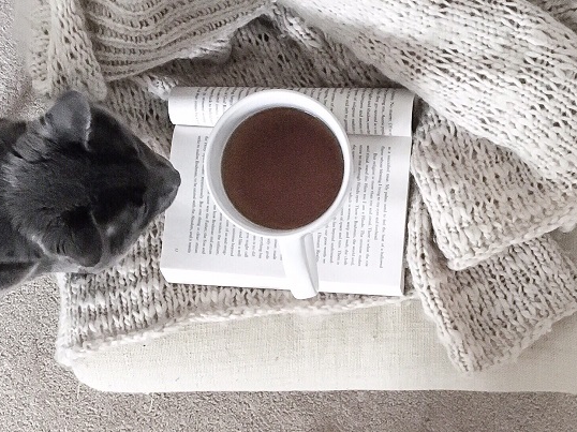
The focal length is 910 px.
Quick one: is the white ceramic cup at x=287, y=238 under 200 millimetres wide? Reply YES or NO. YES.
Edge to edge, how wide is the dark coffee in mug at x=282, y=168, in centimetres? ~7.8 centimetres.
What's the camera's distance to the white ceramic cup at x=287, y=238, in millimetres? ~548 millimetres.
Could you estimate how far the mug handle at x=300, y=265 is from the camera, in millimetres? ~558 millimetres.
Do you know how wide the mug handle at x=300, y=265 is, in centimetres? ~1.9 centimetres.
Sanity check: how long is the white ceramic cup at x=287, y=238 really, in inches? ~5.2 inches.
